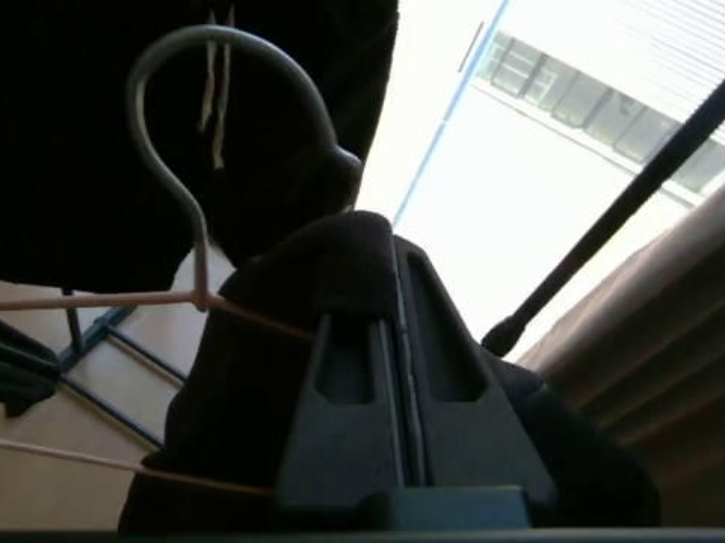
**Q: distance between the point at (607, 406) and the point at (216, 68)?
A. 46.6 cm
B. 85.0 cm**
B.

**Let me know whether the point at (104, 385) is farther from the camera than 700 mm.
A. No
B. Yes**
B.

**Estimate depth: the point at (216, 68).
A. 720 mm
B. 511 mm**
B.

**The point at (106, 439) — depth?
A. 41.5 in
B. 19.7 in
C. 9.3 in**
A.

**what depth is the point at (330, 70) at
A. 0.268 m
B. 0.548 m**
B.

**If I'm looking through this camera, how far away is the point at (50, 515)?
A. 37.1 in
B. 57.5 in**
A.

